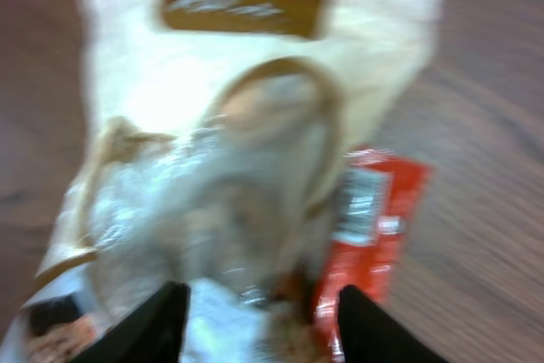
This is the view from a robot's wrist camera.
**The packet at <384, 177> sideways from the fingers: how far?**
2.0in right

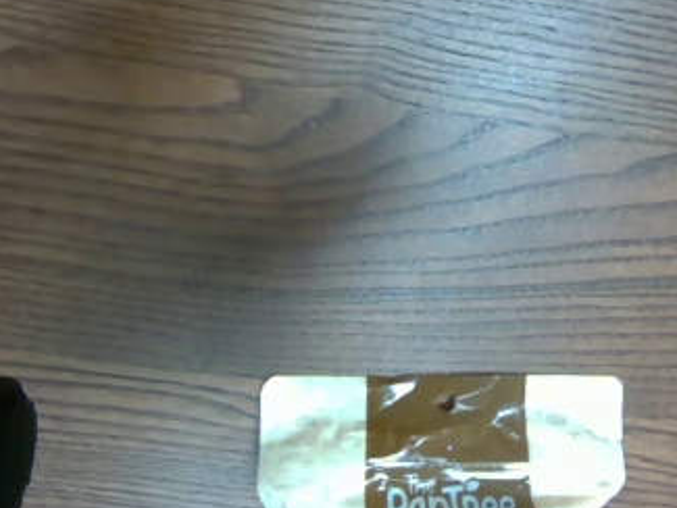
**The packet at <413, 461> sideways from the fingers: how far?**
0.5in right

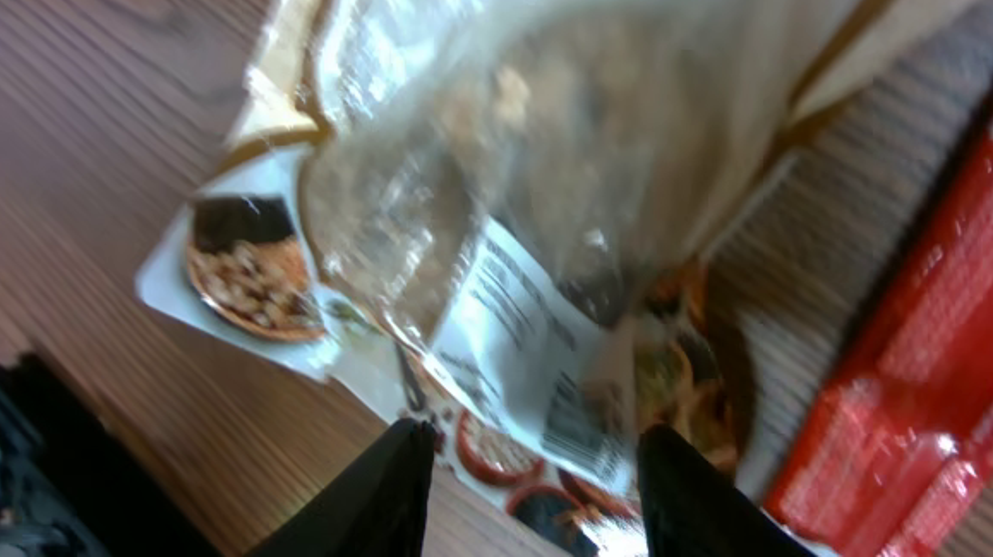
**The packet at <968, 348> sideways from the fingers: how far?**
2.9in right

